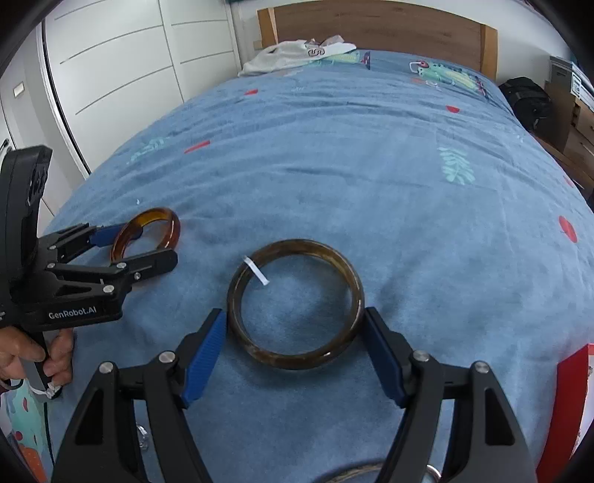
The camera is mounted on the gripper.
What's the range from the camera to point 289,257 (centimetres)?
around 14.3 cm
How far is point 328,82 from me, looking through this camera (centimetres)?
around 51.6 cm
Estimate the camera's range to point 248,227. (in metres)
around 0.167 m
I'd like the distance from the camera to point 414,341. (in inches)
around 4.0 in
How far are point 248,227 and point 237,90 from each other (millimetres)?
around 672 mm
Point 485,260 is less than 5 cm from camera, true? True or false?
false
